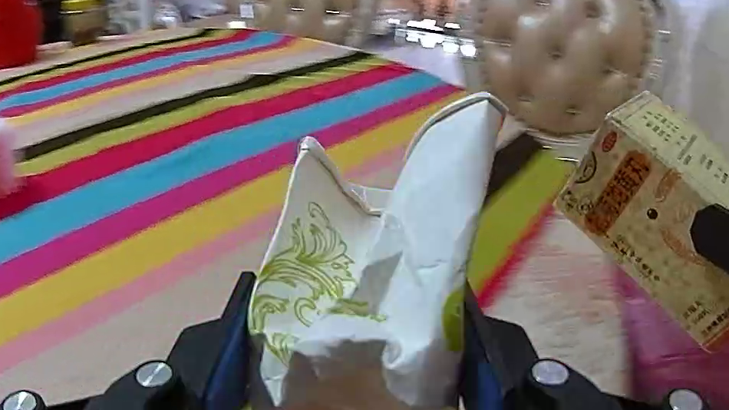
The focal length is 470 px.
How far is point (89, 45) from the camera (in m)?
0.909
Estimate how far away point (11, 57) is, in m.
0.774
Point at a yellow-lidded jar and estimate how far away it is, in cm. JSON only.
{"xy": [84, 18], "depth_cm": 90.2}
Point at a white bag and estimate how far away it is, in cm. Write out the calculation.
Pixel: (361, 281)
Edge pixels: (272, 240), (465, 271)
Span in pixels = √((465 - 272)² + (271 - 240)²) = 195 px
Physical span ≈ 4.8 cm
Depth = focal length × physical span / span in pixels = 470 × 4.8 / 195 = 11.6 cm
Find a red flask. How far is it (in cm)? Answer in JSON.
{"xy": [11, 24], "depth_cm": 75.3}
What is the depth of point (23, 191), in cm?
35.9
